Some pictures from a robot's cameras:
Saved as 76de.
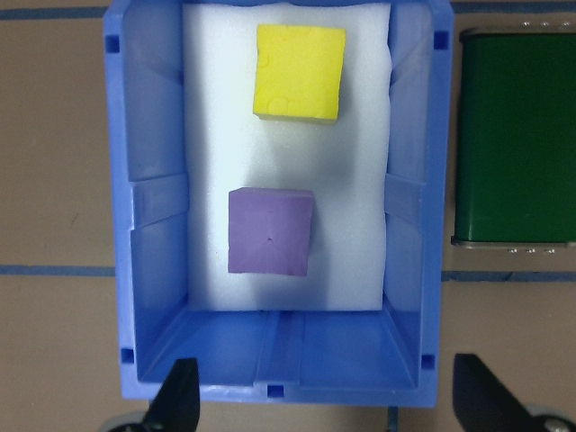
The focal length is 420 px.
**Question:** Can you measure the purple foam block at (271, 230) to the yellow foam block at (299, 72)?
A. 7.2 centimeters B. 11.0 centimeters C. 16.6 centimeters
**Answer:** B. 11.0 centimeters

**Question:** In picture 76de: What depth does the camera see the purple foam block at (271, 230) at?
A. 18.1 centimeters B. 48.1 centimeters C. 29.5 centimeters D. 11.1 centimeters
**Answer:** C. 29.5 centimeters

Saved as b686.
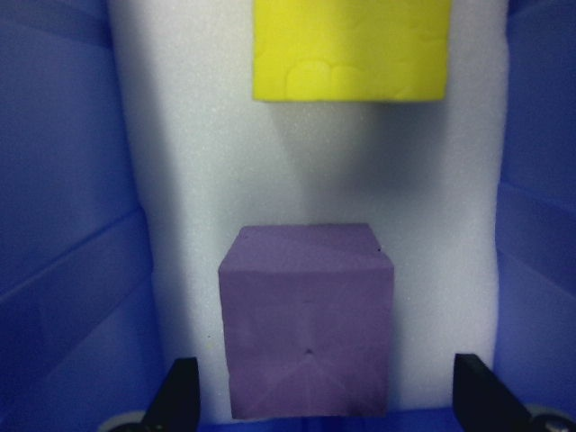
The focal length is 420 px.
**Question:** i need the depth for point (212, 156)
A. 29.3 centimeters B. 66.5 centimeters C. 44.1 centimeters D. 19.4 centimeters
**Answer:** D. 19.4 centimeters

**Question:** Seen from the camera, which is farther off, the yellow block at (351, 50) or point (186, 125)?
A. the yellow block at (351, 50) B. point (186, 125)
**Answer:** B. point (186, 125)

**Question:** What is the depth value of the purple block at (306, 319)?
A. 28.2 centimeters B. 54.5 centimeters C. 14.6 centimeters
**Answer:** C. 14.6 centimeters

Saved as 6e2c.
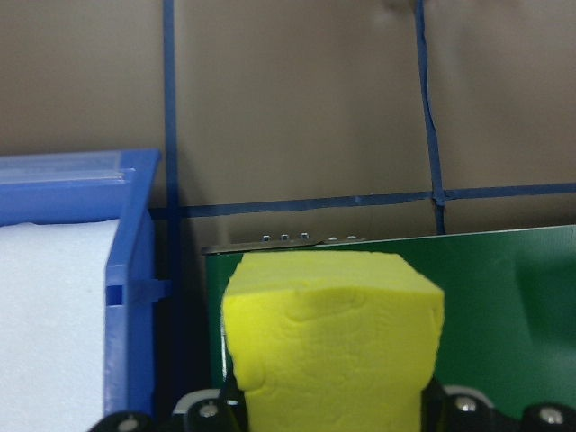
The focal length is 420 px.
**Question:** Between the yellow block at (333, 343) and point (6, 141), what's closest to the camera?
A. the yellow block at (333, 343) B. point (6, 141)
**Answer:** A. the yellow block at (333, 343)

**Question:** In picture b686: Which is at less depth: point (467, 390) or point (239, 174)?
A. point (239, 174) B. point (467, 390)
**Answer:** B. point (467, 390)

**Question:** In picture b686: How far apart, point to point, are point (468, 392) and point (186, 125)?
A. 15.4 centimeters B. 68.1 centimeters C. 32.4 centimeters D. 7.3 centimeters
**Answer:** A. 15.4 centimeters

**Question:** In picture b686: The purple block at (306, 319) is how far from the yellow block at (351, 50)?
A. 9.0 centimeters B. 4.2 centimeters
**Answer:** A. 9.0 centimeters

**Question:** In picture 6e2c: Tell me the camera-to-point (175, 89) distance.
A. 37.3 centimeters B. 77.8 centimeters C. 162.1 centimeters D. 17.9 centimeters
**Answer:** A. 37.3 centimeters

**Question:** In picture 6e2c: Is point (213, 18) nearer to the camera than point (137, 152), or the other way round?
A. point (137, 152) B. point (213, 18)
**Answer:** A. point (137, 152)

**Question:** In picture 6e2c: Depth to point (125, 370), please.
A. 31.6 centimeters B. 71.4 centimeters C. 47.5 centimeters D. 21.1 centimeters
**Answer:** D. 21.1 centimeters

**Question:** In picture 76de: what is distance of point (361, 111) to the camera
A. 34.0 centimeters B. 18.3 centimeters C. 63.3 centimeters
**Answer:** A. 34.0 centimeters

